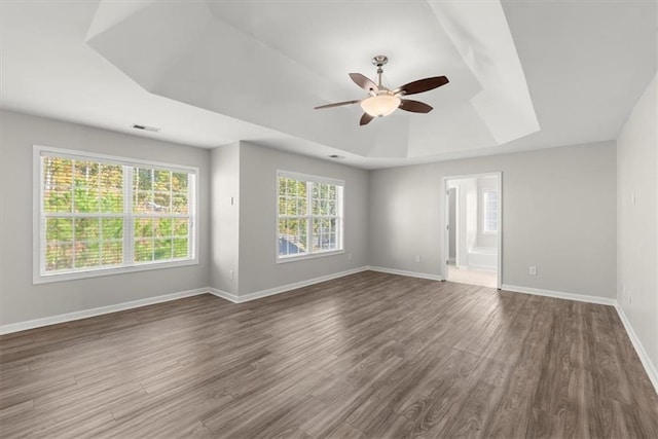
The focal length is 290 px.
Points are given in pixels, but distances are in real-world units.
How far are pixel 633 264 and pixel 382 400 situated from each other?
3093 millimetres

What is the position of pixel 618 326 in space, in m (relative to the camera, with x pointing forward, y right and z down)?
(3.43, 3.39, 1.25)

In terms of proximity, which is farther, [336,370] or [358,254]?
[358,254]

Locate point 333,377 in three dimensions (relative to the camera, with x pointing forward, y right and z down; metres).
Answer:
(2.36, 0.04, 1.27)

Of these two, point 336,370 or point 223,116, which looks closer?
point 336,370

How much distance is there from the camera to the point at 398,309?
407cm

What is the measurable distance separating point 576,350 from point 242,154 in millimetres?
4615

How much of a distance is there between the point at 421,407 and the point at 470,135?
13.4 feet

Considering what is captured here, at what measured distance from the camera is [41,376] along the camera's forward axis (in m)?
2.35

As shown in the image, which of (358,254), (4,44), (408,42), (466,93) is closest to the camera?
(4,44)

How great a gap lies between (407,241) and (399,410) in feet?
15.5

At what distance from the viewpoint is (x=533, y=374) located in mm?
2396

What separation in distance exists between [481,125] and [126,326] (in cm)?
547

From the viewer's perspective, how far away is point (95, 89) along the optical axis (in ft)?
9.01

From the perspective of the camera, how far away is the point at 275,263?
16.2 feet

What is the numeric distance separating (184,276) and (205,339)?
1909mm

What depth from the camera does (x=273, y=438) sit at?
1711mm

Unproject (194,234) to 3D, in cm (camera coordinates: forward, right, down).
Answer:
(479, -219, 25)

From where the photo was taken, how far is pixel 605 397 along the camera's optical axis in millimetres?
2104

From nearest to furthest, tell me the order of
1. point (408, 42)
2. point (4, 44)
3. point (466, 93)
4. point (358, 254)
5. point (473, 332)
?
point (4, 44) → point (408, 42) → point (473, 332) → point (466, 93) → point (358, 254)

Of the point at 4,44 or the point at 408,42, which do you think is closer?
the point at 4,44

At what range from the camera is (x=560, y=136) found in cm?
412

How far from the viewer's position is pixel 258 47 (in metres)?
2.92
